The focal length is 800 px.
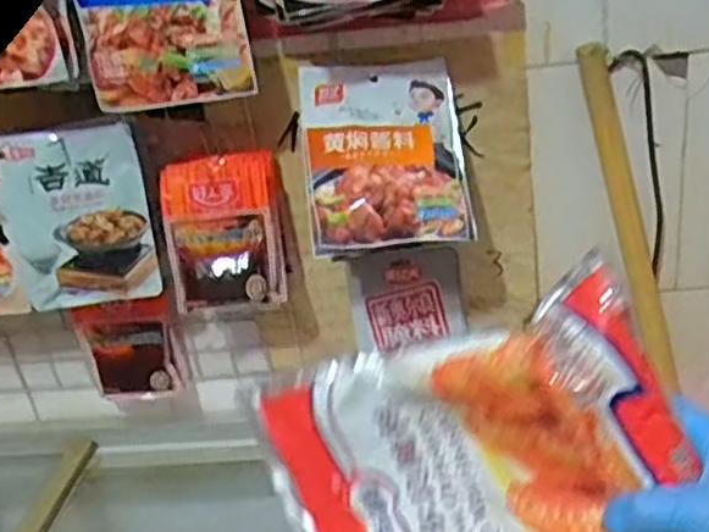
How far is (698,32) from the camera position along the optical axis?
1.038 meters

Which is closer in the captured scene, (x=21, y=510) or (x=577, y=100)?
(x=577, y=100)

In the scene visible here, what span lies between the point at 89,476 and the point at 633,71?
82.8 centimetres

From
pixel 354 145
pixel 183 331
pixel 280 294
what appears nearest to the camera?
pixel 354 145

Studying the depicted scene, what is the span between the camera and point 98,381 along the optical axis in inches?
42.09

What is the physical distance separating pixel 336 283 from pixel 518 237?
0.232m

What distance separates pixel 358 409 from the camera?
49.6cm

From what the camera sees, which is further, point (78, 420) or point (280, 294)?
point (78, 420)

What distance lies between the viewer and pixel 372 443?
19.61 inches

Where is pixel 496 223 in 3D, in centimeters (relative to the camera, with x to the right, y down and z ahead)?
(16.9, -5.0, 94.4)

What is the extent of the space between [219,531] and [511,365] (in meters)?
0.807

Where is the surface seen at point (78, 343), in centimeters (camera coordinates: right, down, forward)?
(-35.6, 10.0, 105.1)

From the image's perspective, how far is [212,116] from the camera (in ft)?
3.068

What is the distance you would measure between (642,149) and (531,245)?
171 millimetres

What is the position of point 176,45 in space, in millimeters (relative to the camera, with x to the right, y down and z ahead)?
(-174, -216, 791)

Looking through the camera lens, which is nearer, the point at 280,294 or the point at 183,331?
the point at 280,294

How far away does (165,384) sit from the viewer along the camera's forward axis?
1.052 metres

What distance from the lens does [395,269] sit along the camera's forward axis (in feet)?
3.209

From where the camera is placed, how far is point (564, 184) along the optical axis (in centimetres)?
94.3

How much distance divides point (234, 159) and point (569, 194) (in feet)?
1.299

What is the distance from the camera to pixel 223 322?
1055mm

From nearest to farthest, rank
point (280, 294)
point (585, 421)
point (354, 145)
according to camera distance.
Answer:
point (585, 421), point (354, 145), point (280, 294)

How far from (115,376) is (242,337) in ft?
0.559
